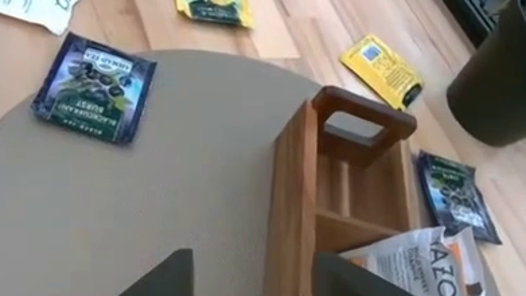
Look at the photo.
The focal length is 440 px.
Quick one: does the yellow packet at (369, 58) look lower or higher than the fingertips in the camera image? The yellow packet at (369, 58) is higher in the camera image.
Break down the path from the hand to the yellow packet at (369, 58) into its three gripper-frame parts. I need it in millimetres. Move the gripper 129 millimeters right, 31 millimeters up and 327 millimeters forward.
